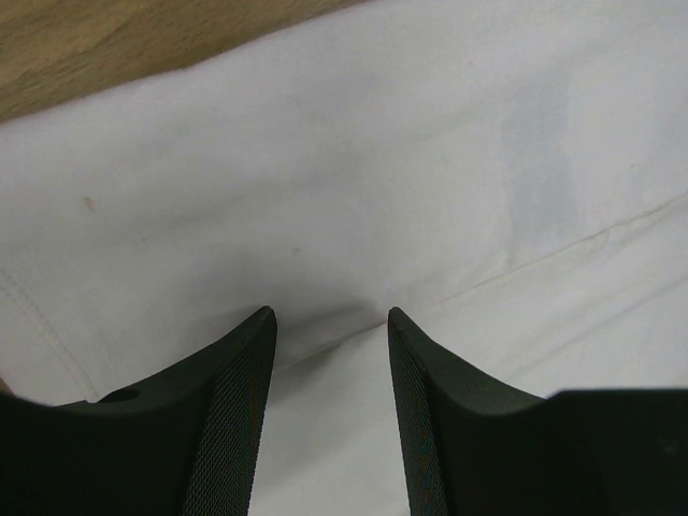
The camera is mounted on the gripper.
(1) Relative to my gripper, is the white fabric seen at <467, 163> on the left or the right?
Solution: right
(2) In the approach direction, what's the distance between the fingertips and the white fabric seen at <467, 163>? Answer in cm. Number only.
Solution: 4.9
